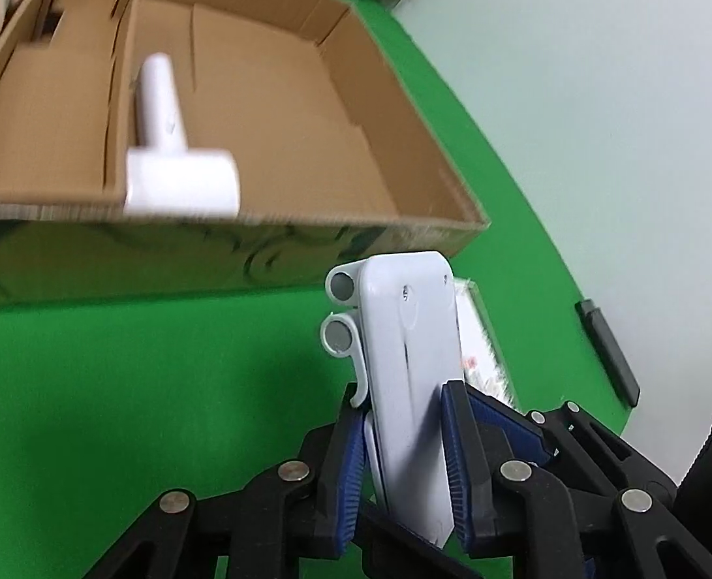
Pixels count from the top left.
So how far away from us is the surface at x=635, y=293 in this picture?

That's 56.2cm.

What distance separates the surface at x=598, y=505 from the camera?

The depth is 6.4cm.

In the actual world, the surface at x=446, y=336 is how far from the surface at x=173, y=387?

Around 13.6cm, point to point.

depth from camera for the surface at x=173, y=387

Close to 18.3cm.

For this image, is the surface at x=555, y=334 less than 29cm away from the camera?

No

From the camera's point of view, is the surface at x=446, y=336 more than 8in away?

No

